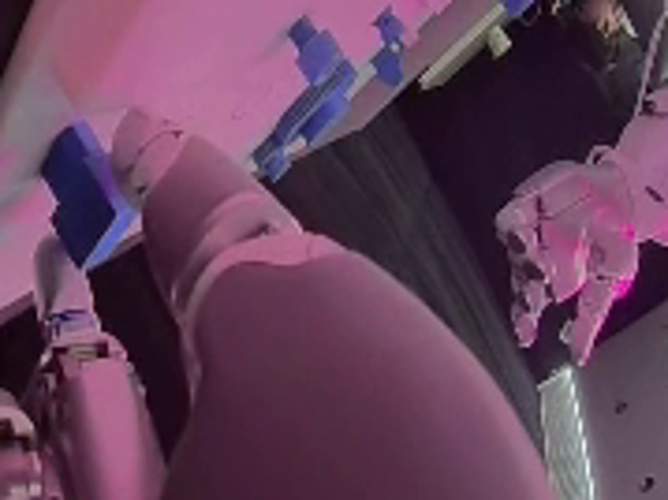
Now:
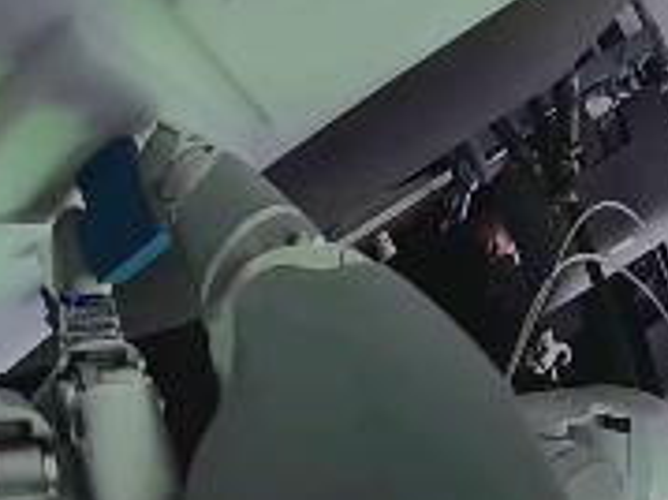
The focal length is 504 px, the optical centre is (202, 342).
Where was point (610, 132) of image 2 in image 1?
out of view
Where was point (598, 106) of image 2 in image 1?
out of view
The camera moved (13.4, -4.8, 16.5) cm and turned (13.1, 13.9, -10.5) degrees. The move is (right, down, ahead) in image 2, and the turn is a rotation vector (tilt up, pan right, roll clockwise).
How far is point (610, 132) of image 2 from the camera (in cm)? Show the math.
In image 1: out of view, so can't triangulate
Depth ≈ 106.7 cm
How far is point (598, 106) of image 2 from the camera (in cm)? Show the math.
In image 1: out of view, so can't triangulate
Depth ≈ 107.6 cm
